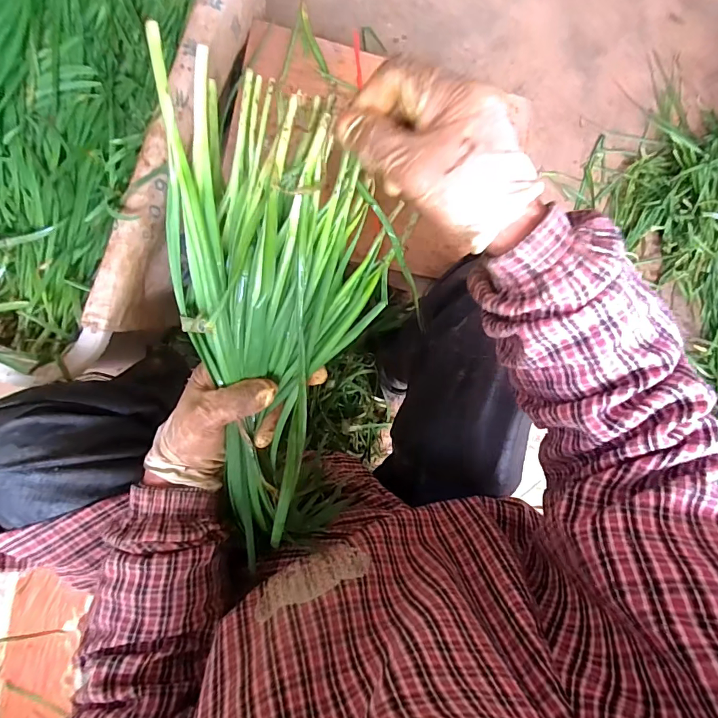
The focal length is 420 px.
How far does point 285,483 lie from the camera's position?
0.326 meters

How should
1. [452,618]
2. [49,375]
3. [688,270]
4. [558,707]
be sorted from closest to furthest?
[558,707] < [452,618] < [49,375] < [688,270]

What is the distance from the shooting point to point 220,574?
35.1 centimetres

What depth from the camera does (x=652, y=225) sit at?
2.979 ft

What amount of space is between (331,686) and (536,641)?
0.412 feet

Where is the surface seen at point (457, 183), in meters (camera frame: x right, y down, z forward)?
(0.056, -0.101, 0.243)

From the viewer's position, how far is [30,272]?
500mm

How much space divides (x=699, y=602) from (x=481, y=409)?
24.2cm

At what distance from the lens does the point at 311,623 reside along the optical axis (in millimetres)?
278

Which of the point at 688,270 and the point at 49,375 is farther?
the point at 688,270

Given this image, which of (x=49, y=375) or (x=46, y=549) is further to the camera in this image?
(x=49, y=375)

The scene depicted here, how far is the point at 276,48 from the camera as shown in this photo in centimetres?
58.2

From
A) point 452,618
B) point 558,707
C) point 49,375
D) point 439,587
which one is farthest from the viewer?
point 49,375

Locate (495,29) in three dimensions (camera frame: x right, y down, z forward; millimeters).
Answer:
(283, -681, 879)

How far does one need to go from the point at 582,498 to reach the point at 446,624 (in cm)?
12.3

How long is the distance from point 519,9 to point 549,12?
0.067m

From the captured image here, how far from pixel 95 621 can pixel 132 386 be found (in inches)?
9.32

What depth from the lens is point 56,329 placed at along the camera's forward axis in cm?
48.8

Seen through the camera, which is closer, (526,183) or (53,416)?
(526,183)

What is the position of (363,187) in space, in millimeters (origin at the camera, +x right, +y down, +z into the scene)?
(4, -131, 324)

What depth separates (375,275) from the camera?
0.338 metres

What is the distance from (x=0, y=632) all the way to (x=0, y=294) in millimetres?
542

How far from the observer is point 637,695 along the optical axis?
0.223 meters
